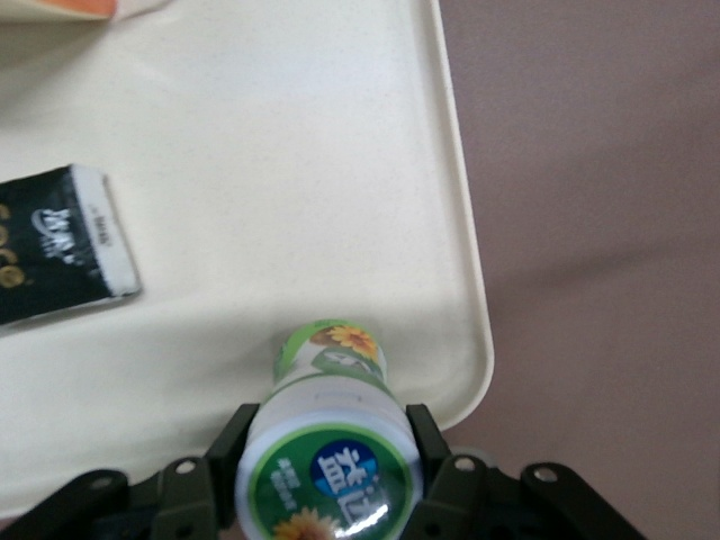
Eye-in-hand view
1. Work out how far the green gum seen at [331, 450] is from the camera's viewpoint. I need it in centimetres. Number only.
11.6
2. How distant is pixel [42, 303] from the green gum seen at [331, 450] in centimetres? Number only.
13.4
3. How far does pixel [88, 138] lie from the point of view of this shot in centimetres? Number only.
18.8
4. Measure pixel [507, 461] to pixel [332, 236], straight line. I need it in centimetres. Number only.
14.1
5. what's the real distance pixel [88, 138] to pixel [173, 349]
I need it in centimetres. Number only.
10.0
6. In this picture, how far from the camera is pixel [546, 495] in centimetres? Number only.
9.2
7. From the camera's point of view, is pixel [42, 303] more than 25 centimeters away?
No
